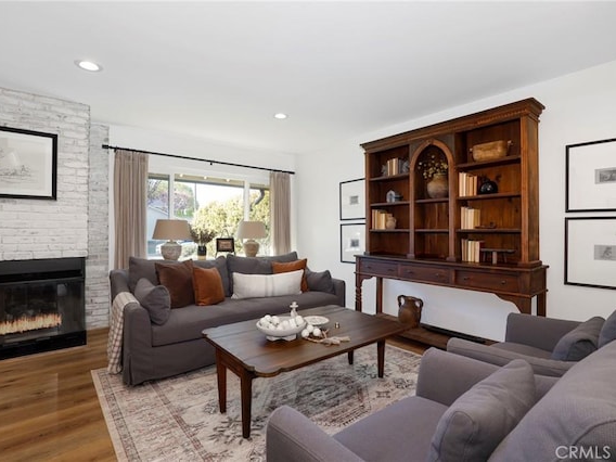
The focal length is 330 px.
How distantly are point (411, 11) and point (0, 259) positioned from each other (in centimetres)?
410

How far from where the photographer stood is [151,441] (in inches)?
76.3

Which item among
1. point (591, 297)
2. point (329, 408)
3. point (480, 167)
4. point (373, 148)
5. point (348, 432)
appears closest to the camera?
point (348, 432)

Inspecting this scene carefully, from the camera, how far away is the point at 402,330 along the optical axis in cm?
256

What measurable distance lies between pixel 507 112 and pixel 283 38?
2.00m

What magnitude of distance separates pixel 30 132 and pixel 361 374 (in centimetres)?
393

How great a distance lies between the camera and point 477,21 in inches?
82.4

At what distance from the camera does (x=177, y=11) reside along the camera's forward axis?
2046 millimetres

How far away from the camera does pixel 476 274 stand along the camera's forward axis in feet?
9.63

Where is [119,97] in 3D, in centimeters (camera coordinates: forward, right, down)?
(338, -188, -134)

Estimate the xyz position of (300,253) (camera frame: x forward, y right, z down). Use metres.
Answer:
(5.84, -0.12, 0.39)

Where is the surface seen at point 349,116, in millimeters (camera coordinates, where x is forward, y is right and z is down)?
(3880, 496, -1343)

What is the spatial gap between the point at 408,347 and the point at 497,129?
237cm

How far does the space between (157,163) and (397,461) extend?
455 cm

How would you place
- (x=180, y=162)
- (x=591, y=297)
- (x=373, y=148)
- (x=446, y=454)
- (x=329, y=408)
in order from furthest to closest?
(x=180, y=162) > (x=373, y=148) > (x=591, y=297) > (x=329, y=408) > (x=446, y=454)

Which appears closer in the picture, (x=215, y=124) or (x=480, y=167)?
(x=480, y=167)

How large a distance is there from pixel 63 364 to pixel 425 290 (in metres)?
3.73

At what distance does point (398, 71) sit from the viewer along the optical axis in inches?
109

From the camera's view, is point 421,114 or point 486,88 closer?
point 486,88

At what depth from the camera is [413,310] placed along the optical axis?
3679 millimetres

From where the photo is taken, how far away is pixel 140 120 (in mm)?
4089

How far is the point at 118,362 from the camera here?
283 cm

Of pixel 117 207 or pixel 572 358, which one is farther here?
pixel 117 207
